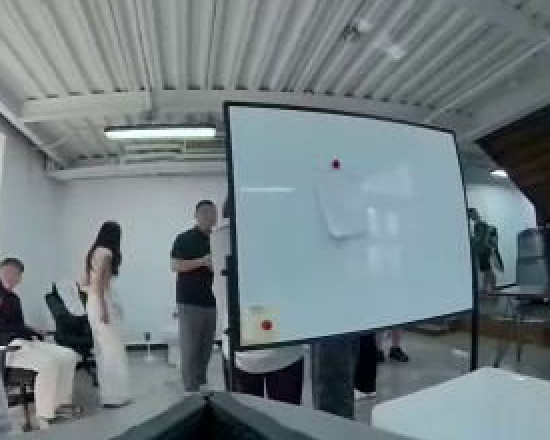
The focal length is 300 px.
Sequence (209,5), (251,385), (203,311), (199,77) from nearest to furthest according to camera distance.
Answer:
(251,385)
(209,5)
(203,311)
(199,77)

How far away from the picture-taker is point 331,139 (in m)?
1.237

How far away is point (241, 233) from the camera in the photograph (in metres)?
1.030

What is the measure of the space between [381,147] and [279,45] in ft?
5.432

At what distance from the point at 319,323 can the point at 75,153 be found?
4.122 m

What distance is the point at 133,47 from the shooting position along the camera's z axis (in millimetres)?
2116

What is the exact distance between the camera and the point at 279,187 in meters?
1.111

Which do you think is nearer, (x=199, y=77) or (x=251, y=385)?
(x=251, y=385)

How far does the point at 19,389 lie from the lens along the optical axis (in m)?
1.581

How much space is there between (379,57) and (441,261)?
2.178 meters

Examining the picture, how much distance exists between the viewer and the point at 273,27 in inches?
86.94

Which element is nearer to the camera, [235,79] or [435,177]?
[435,177]

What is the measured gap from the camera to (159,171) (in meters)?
3.948

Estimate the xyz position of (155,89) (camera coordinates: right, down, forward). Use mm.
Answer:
(-1134, -1320, 2708)

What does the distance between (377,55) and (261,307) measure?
2.672 m

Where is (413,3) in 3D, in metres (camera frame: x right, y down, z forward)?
(1.104, -1.632, 2.032)

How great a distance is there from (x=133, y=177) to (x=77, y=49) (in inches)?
88.11

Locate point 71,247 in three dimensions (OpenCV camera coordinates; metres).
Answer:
(-2.789, 0.345, 3.534)

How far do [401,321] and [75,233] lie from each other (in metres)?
4.053

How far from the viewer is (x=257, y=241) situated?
3.432ft

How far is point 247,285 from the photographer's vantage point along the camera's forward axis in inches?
39.69

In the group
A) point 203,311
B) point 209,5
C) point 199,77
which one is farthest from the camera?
point 199,77

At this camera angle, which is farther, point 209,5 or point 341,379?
point 209,5
